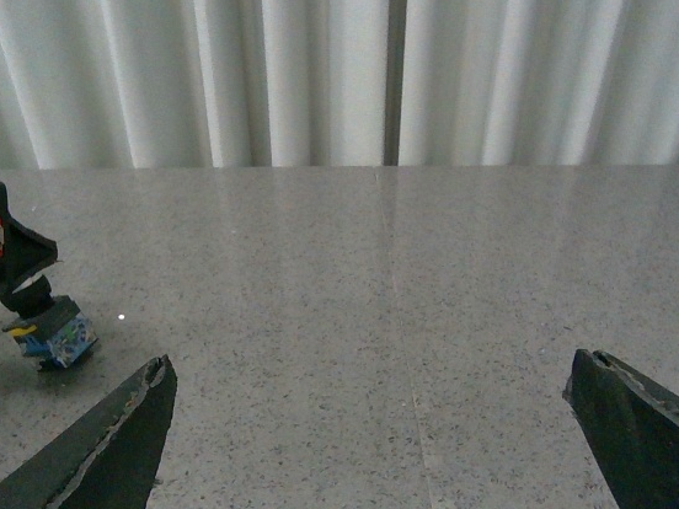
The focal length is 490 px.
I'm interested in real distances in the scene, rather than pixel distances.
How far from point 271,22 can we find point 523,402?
0.522 m

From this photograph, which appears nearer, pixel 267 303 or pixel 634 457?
pixel 634 457

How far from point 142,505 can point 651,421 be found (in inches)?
3.44

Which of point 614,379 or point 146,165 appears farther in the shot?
point 146,165

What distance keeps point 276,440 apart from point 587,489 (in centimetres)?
16.6

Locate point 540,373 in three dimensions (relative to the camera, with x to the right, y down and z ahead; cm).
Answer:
(13.3, 7.9, 32.8)

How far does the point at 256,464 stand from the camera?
0.263 meters

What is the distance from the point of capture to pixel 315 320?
1.228ft

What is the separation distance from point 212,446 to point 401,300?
0.622 ft

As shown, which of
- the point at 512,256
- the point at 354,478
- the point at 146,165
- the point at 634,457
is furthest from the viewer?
the point at 146,165

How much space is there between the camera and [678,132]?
2.218 feet

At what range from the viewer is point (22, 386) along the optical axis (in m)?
0.309

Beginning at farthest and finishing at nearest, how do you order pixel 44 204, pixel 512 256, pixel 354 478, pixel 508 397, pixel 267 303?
pixel 44 204, pixel 512 256, pixel 267 303, pixel 508 397, pixel 354 478

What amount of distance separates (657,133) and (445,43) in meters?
0.323

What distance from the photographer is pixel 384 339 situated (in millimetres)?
355

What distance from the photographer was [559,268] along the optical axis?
0.445 m

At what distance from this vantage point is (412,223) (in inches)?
20.62

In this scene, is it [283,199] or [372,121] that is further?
[372,121]

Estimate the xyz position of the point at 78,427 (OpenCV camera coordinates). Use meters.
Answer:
(-0.041, 0.027, 0.074)

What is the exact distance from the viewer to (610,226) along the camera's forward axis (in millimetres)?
518

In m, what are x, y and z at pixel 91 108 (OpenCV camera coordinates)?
(-0.354, -0.208, 0.682)

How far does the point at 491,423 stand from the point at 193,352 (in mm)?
201

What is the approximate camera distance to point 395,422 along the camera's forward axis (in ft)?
0.951
